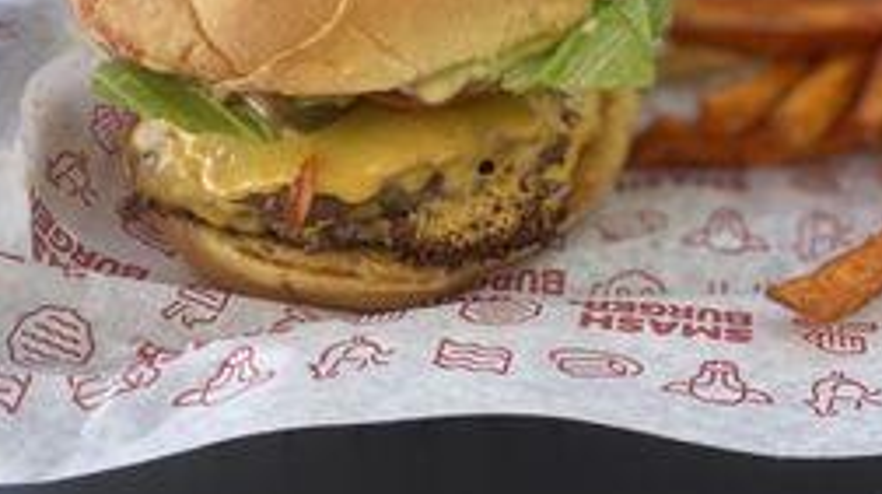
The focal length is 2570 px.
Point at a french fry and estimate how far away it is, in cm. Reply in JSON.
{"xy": [831, 145], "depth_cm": 55.4}
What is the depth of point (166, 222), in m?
0.494
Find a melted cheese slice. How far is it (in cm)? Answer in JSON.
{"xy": [341, 148], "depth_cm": 48.3}
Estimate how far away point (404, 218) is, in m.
0.484
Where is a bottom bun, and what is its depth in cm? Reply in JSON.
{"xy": [379, 264], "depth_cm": 48.6}
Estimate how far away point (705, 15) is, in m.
0.572
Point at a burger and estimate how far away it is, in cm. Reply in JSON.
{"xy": [369, 22], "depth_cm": 47.3}
